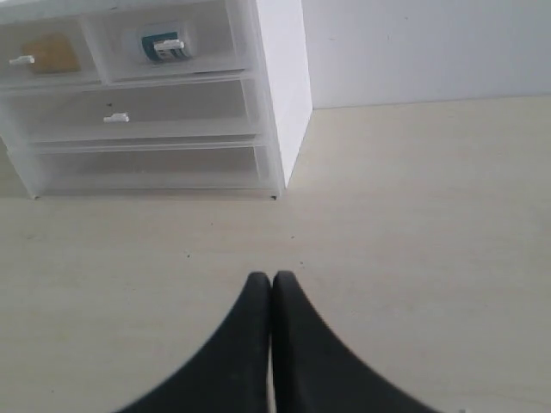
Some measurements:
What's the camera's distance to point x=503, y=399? 26.2 centimeters
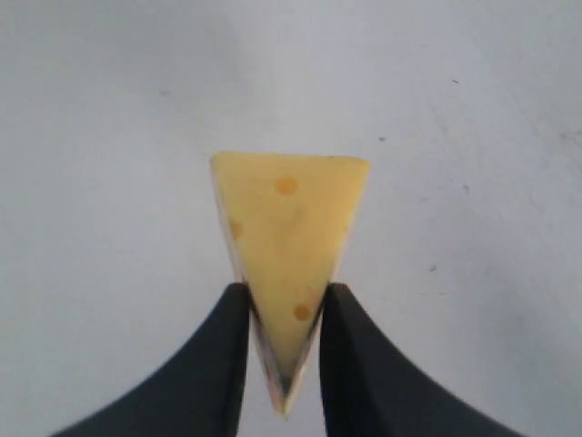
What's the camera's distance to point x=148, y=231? 19.3 centimeters
